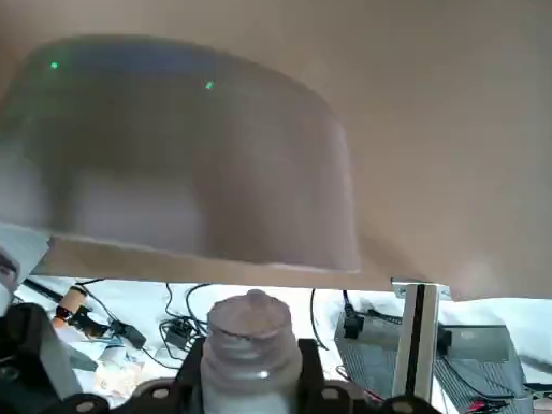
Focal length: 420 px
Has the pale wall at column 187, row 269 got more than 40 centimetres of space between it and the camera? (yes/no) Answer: Yes.
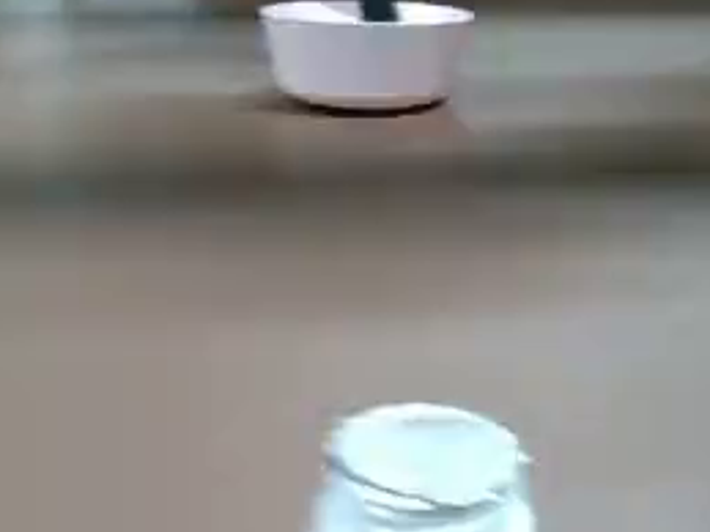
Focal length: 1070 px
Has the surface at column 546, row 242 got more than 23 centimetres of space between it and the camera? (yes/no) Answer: Yes.
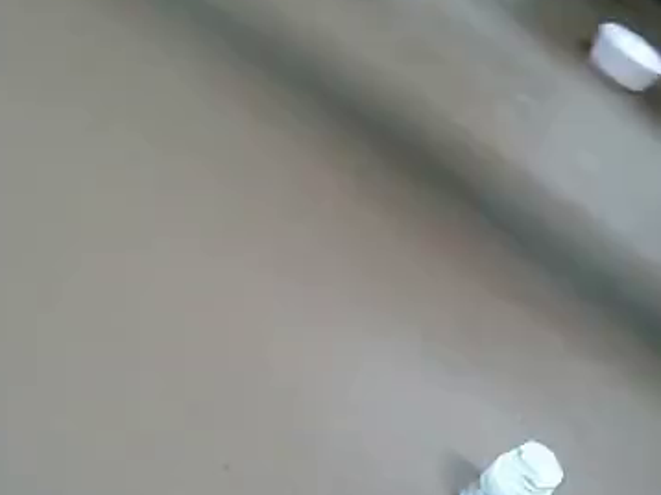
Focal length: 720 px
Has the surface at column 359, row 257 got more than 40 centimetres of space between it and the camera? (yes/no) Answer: Yes.
